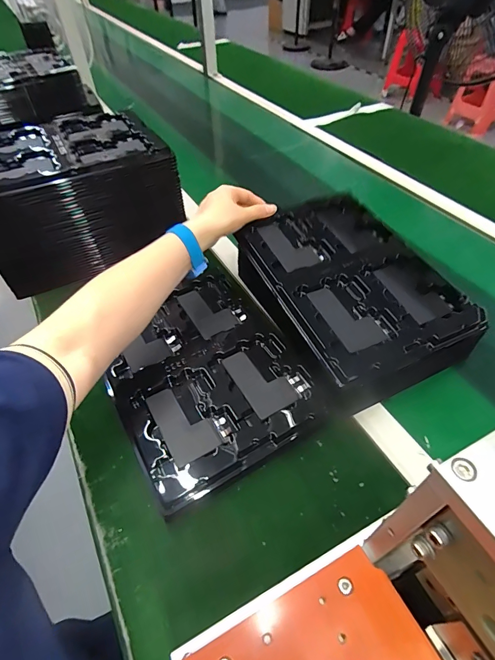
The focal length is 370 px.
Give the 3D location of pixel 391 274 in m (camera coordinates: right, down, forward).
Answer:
(0.187, -0.072, 0.479)

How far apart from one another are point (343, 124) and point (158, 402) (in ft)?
3.21

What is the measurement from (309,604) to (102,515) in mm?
234

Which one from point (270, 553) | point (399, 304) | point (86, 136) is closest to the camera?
point (270, 553)

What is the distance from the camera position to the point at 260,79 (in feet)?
4.13

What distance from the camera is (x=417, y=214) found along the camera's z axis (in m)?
0.75

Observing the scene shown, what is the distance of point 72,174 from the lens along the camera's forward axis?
1.655 ft

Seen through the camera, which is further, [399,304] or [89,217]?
[89,217]

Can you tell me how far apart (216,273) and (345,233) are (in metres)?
0.20

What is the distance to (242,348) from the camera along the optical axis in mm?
472

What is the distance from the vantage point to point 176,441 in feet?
1.29

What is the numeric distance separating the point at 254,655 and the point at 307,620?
3.6cm

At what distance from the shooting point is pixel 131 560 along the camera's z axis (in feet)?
1.14

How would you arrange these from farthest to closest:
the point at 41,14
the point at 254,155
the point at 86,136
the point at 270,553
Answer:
the point at 41,14
the point at 254,155
the point at 86,136
the point at 270,553

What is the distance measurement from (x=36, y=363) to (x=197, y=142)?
1.36 m

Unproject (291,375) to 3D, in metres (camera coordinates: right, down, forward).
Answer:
(0.053, 0.054, 0.441)

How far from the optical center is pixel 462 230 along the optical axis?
680mm

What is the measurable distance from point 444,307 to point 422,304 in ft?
0.09

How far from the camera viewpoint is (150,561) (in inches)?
13.62

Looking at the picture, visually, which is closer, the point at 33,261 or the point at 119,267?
the point at 119,267

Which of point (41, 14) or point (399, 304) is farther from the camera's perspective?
point (41, 14)

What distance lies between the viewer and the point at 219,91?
51.33 inches

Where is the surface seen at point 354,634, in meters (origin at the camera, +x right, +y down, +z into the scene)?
(0.064, 0.182, 0.220)
